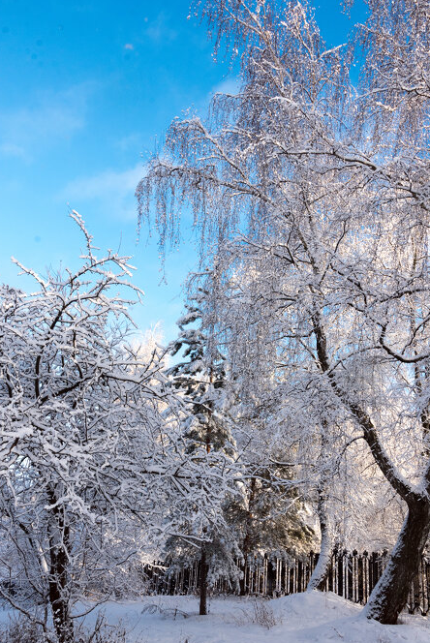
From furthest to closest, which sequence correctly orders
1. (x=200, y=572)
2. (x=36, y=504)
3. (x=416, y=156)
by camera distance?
(x=200, y=572)
(x=416, y=156)
(x=36, y=504)

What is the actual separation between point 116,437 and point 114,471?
2.92 ft

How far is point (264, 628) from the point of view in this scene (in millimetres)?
8140

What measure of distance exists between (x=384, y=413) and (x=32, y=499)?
5473 millimetres

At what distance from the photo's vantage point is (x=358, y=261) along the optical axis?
292 inches

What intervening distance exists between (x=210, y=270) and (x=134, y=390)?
11.9 feet

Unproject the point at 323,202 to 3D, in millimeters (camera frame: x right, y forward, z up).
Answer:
(1848, 8644, 2003)

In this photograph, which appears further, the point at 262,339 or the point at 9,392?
the point at 262,339

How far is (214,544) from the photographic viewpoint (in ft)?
38.2

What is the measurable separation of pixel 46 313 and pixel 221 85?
17.9 feet

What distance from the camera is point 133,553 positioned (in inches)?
226

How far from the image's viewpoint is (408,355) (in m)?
8.31

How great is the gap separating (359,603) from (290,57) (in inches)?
444

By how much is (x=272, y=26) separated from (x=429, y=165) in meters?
3.87

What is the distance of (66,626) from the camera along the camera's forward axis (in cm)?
552

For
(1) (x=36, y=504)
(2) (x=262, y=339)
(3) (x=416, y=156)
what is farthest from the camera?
(2) (x=262, y=339)

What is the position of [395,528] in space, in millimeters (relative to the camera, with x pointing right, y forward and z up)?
(5025, 13698, -5751)

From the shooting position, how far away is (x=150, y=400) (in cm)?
587

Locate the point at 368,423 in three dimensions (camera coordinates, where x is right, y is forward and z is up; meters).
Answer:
(2.49, 8.07, -1.65)

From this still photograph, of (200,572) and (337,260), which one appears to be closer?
(337,260)

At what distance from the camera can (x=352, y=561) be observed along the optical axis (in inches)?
462

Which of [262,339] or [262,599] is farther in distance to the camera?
[262,599]

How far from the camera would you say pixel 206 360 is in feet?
28.4
